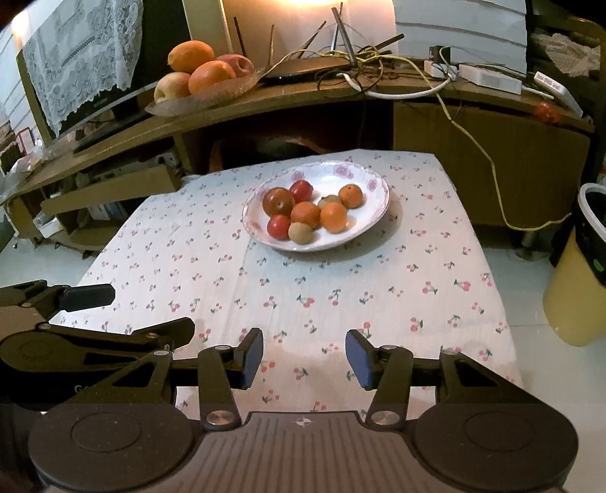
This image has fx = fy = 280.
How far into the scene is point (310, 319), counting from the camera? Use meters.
Its depth is about 0.256 m.

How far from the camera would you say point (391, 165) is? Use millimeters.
Estimated at 407 mm.

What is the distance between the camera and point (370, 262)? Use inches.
Around 11.3 in.

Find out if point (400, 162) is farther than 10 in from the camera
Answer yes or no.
yes

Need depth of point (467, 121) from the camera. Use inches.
Looks like 14.2 in.

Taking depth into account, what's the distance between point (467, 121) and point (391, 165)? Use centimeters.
Best guess: 16.3 cm.

